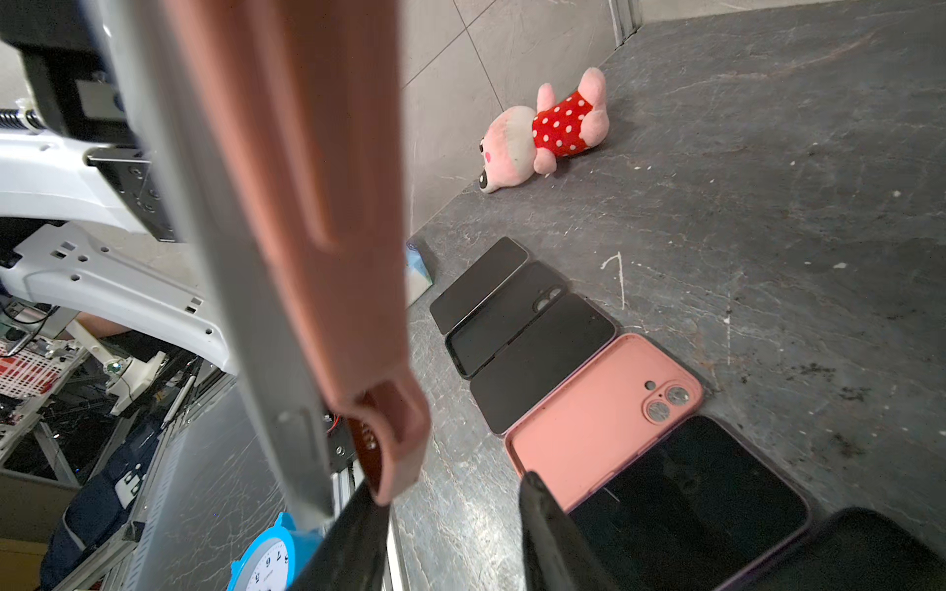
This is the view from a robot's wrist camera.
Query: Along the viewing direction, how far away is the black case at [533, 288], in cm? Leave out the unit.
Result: 38.6
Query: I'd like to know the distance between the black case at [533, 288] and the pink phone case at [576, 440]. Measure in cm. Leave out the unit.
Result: 16.5
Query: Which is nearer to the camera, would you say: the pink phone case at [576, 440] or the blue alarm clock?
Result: pink phone case
